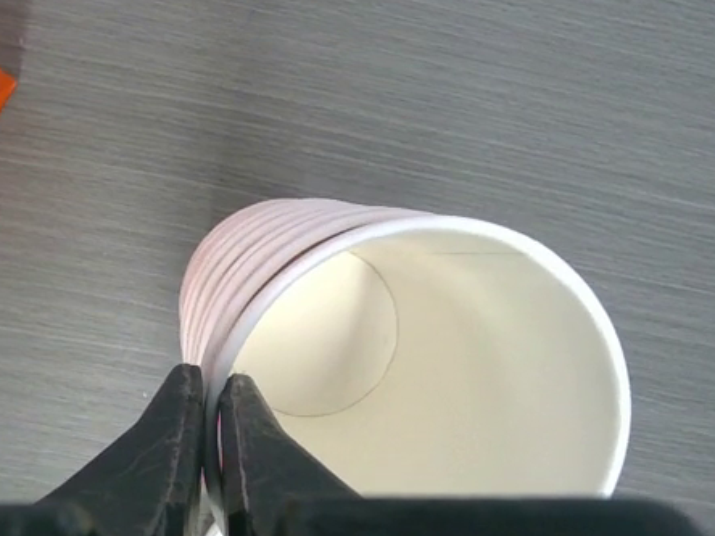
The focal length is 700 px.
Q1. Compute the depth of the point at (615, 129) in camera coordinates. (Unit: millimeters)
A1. The depth is 444 mm.

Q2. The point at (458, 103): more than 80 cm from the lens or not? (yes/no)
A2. No.

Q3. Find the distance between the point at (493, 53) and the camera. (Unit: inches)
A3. About 16.6 in.

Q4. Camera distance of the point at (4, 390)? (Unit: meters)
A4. About 0.357 m.

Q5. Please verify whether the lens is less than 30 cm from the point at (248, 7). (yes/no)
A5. No.

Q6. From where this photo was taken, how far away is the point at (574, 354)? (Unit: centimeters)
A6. Close to 16.7 cm.

